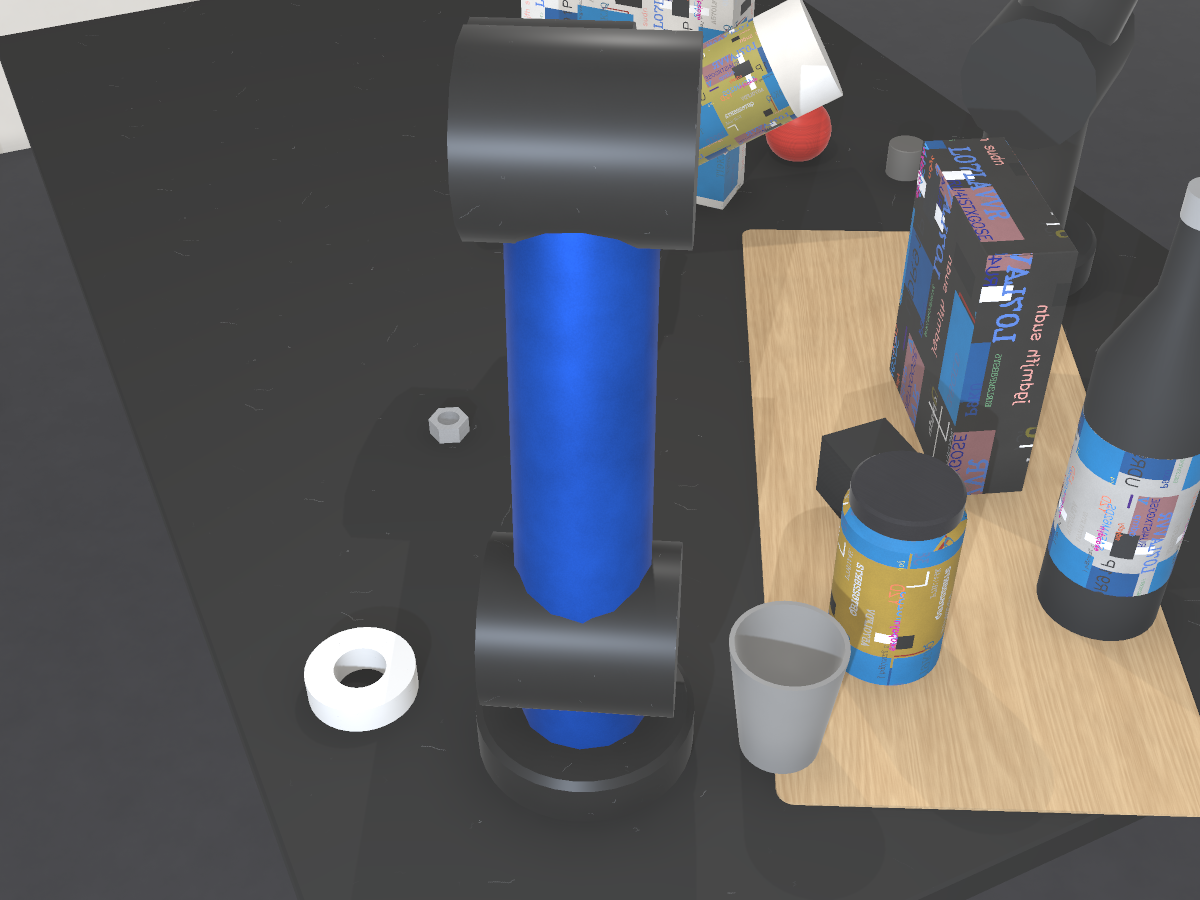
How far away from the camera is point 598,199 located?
0.619m

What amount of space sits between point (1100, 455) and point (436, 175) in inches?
29.68

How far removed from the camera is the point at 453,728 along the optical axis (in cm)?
86.9

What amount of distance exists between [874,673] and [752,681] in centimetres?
12.4

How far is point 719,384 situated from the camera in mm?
1128

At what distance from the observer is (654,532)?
99.9 centimetres

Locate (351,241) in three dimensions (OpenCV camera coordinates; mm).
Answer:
(-222, -186, 1295)

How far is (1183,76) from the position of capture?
3.286 m

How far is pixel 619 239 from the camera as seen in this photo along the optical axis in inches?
25.34

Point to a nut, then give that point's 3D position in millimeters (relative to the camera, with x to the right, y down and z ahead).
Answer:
(449, 425), at (-111, -18, 1070)

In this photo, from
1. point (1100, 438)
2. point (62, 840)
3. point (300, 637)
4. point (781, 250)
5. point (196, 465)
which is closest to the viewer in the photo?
point (1100, 438)

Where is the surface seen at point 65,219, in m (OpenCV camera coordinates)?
(-0.491, -0.212, 1.329)

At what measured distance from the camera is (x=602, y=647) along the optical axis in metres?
0.753

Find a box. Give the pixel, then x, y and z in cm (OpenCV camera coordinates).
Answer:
(979, 310), at (24.1, -8.9, 92.0)

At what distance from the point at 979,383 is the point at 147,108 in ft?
3.125

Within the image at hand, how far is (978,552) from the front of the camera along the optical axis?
0.978 metres

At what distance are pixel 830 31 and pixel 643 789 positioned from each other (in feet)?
3.547

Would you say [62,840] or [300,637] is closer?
[300,637]

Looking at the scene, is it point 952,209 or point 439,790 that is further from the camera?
point 952,209
